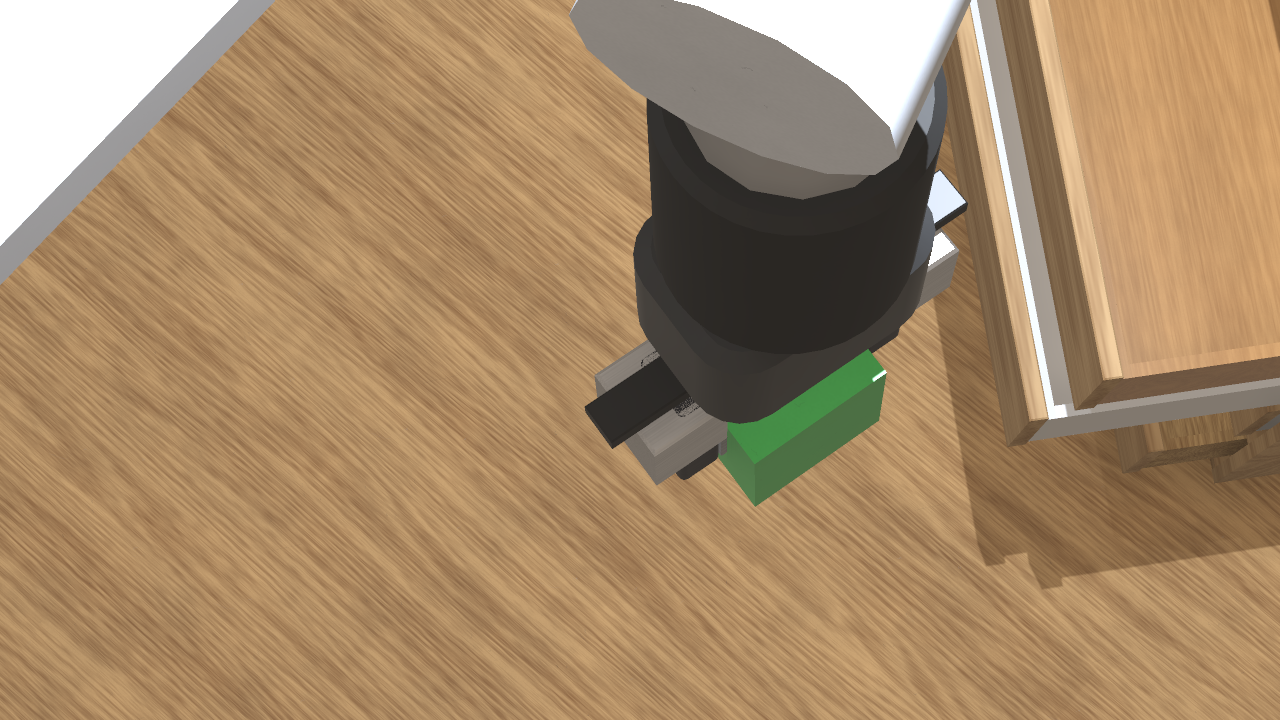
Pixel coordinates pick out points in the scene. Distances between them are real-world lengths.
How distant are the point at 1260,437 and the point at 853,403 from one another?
102.0 centimetres

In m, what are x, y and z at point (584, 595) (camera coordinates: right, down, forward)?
(-0.041, 0.173, 1.718)

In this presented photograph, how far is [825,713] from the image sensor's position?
169.9 cm

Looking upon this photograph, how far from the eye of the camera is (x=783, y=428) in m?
0.64

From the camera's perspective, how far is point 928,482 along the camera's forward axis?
173.6 cm

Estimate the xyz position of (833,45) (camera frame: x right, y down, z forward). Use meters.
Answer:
(0.033, -0.053, 0.393)

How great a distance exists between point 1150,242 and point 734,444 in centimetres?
84.5

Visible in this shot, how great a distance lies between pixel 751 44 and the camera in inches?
15.61

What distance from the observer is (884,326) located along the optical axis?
59.4 centimetres

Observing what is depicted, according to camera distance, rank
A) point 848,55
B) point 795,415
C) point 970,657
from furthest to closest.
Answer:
point 970,657, point 795,415, point 848,55

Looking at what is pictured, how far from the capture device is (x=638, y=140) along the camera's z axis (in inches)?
70.57

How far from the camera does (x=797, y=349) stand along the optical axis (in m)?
0.55

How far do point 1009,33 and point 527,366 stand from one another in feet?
1.60

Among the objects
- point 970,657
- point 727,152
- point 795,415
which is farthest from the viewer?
point 970,657

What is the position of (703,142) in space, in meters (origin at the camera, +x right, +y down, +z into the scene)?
(0.013, -0.045, 0.483)

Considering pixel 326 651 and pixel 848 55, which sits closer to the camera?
pixel 848 55

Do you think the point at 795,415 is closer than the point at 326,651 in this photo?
Yes

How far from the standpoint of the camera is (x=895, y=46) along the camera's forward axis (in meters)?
0.40

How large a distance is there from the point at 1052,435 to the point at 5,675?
0.78 m

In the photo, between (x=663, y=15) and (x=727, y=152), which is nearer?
(x=663, y=15)

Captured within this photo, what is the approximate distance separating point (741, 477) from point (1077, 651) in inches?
43.01

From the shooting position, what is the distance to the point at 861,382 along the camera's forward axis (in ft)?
2.12
